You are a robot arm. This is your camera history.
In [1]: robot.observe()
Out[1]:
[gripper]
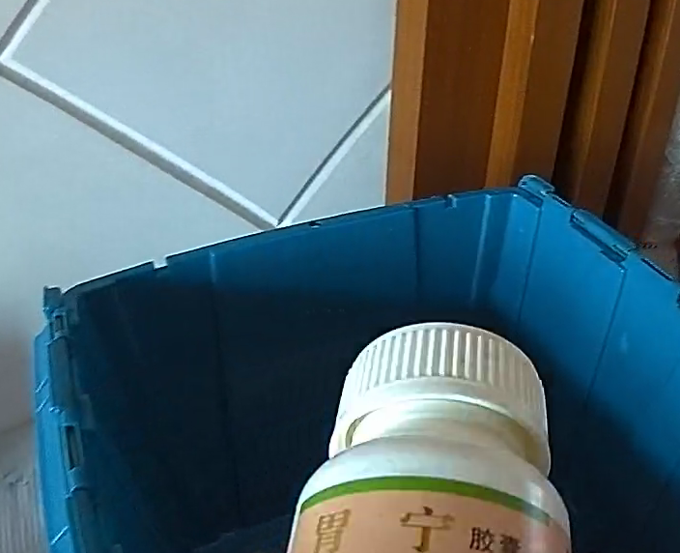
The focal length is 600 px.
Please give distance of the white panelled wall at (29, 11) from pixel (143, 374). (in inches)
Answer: 15.5
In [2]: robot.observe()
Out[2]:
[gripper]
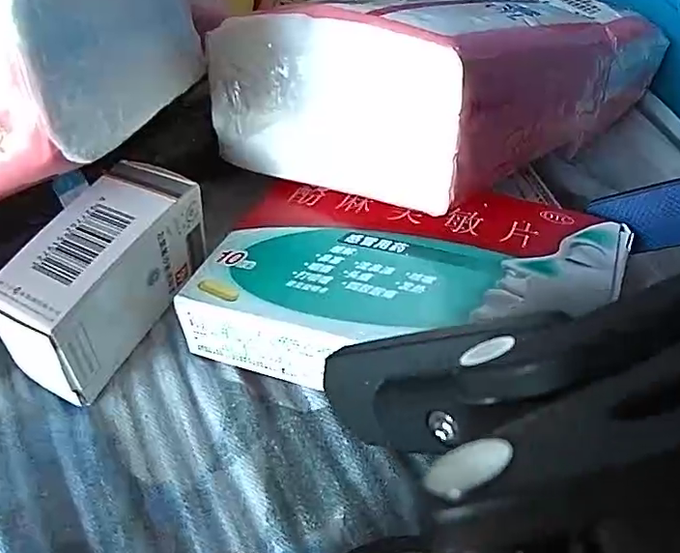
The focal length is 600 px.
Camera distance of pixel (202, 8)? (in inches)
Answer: 8.6
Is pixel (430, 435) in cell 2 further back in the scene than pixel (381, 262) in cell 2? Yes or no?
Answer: No.
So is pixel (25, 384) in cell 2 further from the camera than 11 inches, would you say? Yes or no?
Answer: No.
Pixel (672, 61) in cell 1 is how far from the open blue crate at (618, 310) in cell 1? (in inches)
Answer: 23.8
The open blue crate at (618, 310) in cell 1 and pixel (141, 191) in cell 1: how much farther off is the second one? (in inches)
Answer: 9.8
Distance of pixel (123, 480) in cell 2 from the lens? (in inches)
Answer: 5.2
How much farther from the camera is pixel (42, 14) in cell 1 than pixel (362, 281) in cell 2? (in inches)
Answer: 14.2
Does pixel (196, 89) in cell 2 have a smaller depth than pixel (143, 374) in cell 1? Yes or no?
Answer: Yes.
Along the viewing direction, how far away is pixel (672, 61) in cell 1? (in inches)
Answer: 30.8
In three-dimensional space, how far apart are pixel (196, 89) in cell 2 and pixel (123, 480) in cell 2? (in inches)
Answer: 5.2
